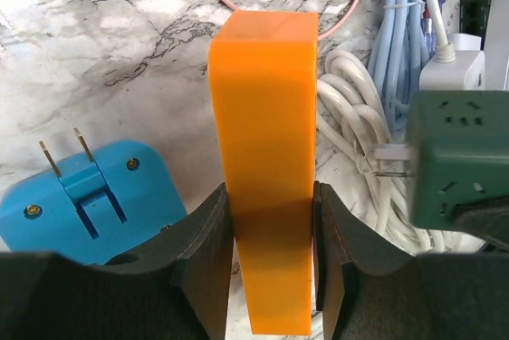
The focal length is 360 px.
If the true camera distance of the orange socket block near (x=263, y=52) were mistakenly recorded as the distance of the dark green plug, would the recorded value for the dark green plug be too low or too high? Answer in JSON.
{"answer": "too low"}
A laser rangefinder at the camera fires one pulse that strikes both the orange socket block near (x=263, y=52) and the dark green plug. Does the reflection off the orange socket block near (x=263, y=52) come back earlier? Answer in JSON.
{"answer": "yes"}
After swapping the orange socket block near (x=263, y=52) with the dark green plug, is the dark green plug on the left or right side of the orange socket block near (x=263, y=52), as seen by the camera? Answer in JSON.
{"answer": "left"}
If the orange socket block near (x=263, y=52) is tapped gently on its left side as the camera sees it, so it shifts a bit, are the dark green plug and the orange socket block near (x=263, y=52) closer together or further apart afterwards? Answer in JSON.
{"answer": "closer together"}
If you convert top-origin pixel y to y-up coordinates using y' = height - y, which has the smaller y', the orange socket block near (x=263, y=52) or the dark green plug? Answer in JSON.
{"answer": "the dark green plug"}
